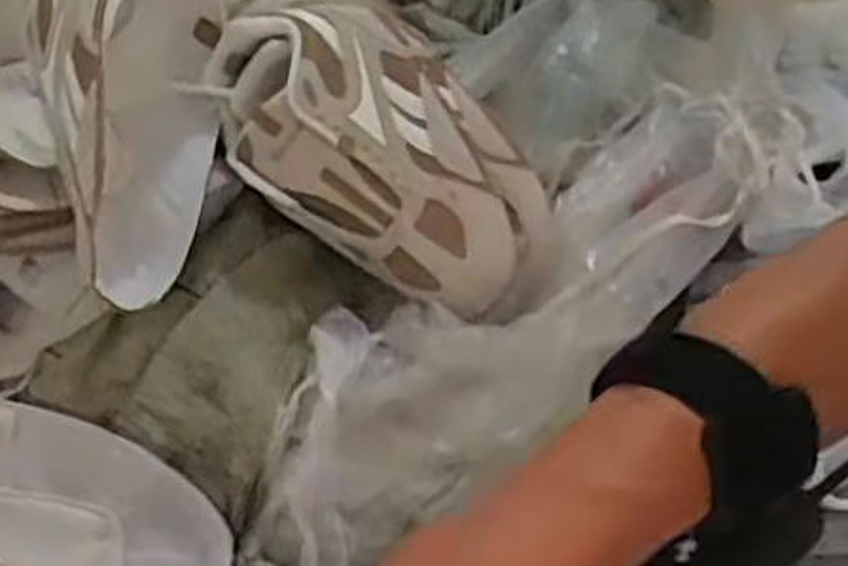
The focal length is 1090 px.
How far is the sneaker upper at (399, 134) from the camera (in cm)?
84.8
